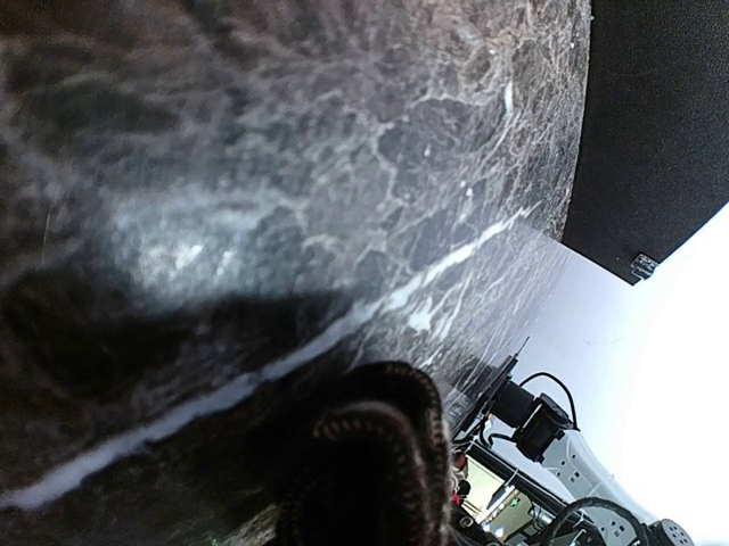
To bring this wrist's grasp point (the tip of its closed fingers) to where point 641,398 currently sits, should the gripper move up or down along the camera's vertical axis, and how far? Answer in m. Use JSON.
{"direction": "down", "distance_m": 0.201}

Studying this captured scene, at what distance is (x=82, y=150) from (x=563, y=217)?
0.268 meters

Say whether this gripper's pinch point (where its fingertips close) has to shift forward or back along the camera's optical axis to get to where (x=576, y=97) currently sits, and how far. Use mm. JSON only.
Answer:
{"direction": "forward", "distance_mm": 25}

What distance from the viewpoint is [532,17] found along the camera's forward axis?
6.1 cm

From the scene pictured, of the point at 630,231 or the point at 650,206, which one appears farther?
the point at 630,231

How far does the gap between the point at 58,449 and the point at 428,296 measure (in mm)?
80

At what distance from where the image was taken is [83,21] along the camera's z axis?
0.055 ft

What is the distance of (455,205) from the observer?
0.251ft

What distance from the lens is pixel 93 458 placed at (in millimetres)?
35

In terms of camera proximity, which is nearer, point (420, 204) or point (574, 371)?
point (420, 204)

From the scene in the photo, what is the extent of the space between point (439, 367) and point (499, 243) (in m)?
0.056

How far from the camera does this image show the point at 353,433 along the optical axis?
6.5cm

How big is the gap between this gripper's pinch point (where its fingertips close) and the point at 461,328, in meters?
0.071

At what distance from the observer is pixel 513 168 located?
0.095 m

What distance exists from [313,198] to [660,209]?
0.198 meters

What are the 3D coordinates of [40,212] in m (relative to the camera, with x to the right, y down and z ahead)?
(-0.022, -0.004, 0.021)

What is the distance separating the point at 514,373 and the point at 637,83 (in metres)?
0.764

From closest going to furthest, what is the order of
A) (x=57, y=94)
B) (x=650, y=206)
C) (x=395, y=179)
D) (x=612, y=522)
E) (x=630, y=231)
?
(x=57, y=94) → (x=395, y=179) → (x=650, y=206) → (x=630, y=231) → (x=612, y=522)

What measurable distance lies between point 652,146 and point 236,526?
0.639 ft

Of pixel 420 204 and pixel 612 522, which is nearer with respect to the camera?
pixel 420 204

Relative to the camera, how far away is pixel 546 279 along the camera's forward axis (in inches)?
13.66

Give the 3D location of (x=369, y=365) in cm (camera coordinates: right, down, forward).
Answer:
(0.3, 2.0, 8.2)

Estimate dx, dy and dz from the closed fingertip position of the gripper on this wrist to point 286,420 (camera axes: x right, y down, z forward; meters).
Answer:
(-0.015, -0.027, -0.024)

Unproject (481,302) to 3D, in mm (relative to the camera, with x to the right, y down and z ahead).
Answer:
(49, 11, 145)

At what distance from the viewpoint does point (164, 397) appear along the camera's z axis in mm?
40

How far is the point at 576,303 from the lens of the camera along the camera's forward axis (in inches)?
27.14

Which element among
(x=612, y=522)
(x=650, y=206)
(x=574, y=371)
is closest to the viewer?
(x=650, y=206)
